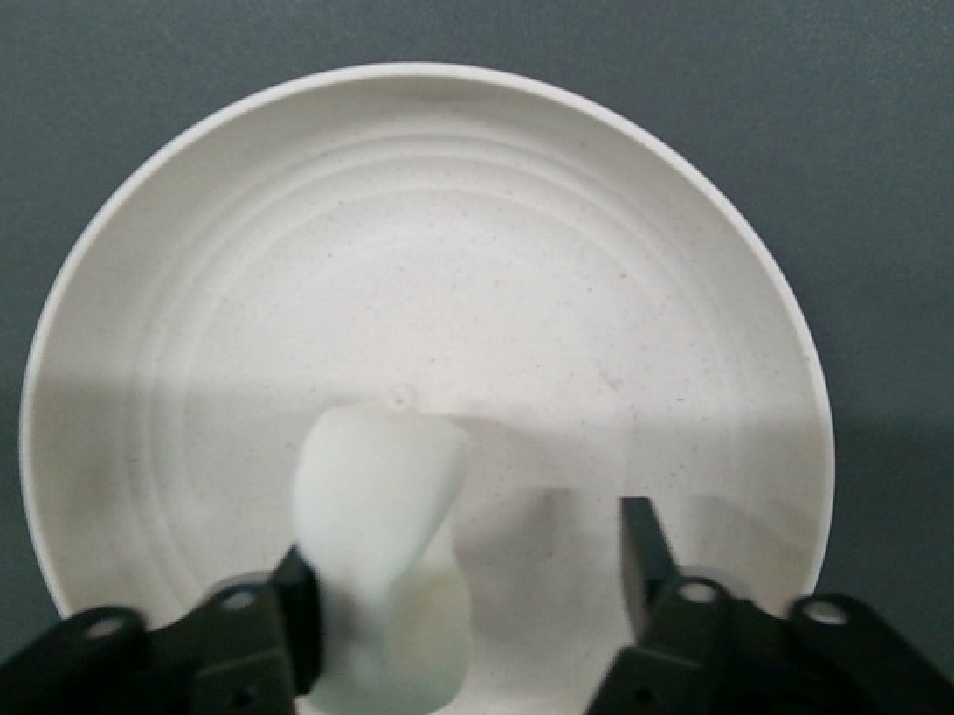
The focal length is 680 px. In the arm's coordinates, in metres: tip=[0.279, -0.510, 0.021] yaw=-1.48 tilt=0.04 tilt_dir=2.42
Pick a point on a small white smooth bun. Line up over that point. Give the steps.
Small white smooth bun: at (378, 548)
Going straight down, the gripper lands at: (497, 513)
Gap right in the image ≈ -0.017 m
Gap up in the image ≈ 0.020 m, ignoring height (the point only appears below the landing spot because of the viewpoint)
Image right, in the arm's axes = (cos(yaw), sin(yaw)) = (cos(-1.48), sin(-1.48)) = (0.091, -0.996)
Image up, in the arm's axes = (-sin(yaw), cos(yaw)) = (0.996, 0.091)
Move = gap right · image right + gap up · image up = -0.017 · (0.091, -0.996) + 0.020 · (0.996, 0.091) = (0.018, 0.019) m
Goal = tip + move = (0.279, -0.510) + (0.018, 0.019) = (0.297, -0.491) m
Distance to move = √(0.018² + 0.019²) = 0.026 m
Lined up before the move (within 0.02 m)? 0.026 ≥ 0.02, so no
